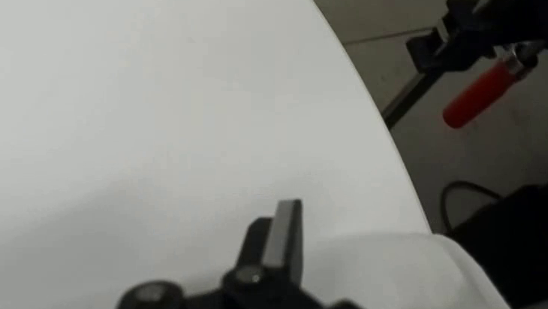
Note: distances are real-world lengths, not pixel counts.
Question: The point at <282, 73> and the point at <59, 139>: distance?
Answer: 3.9 inches

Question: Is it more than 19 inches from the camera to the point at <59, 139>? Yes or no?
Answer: No

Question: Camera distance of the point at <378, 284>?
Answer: 8.4 inches

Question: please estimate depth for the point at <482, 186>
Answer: 50.4 inches

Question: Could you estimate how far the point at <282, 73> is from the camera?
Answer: 10.3 inches

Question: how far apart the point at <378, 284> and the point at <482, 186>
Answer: 45.7 inches

